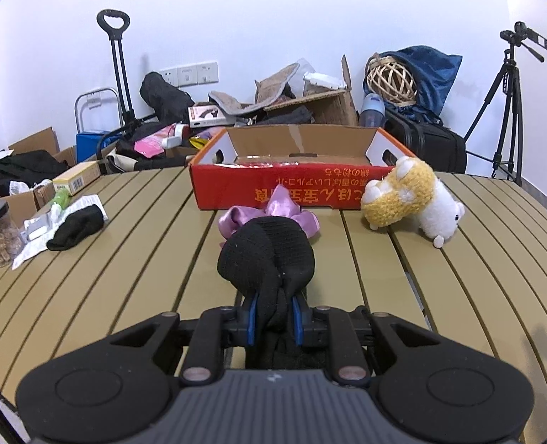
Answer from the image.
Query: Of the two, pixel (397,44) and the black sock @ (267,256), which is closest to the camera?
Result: The black sock @ (267,256).
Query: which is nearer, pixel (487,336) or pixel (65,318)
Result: Pixel (487,336).
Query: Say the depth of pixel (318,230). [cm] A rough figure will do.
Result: About 30 centimeters.
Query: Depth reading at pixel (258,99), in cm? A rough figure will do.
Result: About 70 centimeters.
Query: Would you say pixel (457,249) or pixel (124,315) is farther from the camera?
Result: Pixel (457,249).
